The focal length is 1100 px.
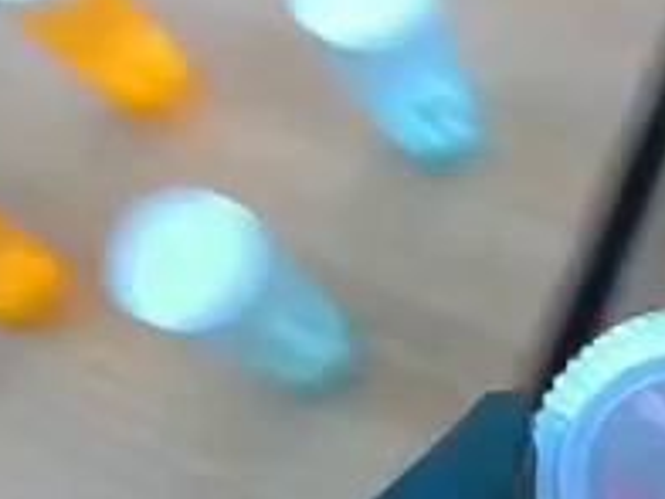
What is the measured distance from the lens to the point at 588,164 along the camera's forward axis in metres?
0.251

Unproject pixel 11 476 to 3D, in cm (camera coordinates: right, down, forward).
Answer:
(-7.1, 5.2, 27.4)

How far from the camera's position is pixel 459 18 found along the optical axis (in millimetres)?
276

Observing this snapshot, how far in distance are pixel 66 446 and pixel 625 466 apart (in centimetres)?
19.2

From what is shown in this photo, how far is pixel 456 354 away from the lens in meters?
0.246

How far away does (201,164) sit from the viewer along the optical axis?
0.942ft

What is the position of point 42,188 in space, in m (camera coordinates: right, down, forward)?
(-0.070, -0.015, 0.301)

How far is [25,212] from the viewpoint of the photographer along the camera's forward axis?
30.0 centimetres

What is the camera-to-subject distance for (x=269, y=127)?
285mm

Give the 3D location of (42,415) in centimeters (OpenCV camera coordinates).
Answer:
(-6.5, 3.9, 27.7)

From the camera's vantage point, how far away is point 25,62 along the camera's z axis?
1.041 feet

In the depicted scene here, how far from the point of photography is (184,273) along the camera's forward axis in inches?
8.19

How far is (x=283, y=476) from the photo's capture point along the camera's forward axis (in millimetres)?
250

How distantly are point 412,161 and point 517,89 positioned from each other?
3.1 cm

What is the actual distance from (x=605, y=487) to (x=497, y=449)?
0.065 ft
